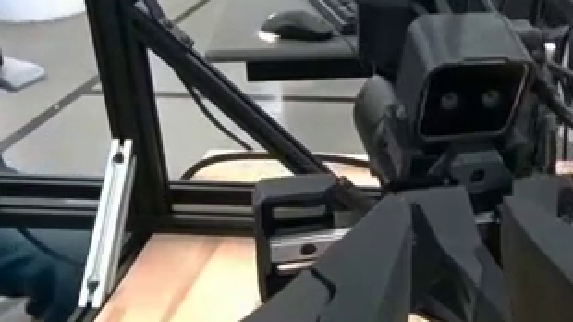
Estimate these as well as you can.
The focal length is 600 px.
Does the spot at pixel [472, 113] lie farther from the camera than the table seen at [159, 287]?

no

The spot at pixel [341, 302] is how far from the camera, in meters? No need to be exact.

0.07 m

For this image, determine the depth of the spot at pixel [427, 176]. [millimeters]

256 mm

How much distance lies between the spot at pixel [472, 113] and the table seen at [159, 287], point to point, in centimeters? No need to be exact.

40 cm

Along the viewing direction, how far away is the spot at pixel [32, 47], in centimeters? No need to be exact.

375 cm

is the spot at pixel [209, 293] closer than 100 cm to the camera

yes

